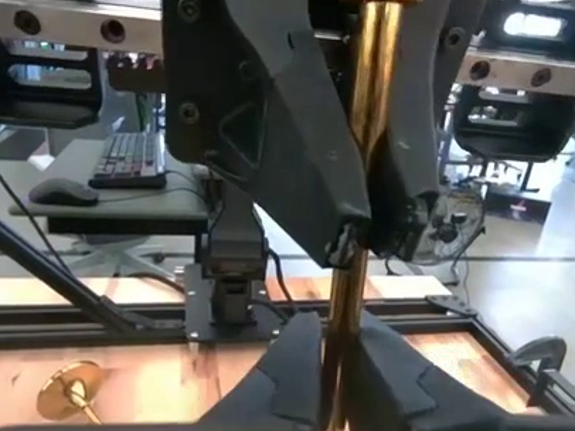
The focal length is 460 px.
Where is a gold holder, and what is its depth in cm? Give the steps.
Pixel: (71, 387)
Opposite edges: (40, 390), (97, 392)
Size in the image = sqrt((97 - 40)^2 + (392 - 390)^2) = 57 px
Real size: about 5.5 cm
Depth = focal length * real size / size in the image = 460 * 5.5 / 57 = 44.4 cm
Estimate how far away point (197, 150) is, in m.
0.120
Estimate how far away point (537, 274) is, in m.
3.152
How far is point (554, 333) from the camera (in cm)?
246.6
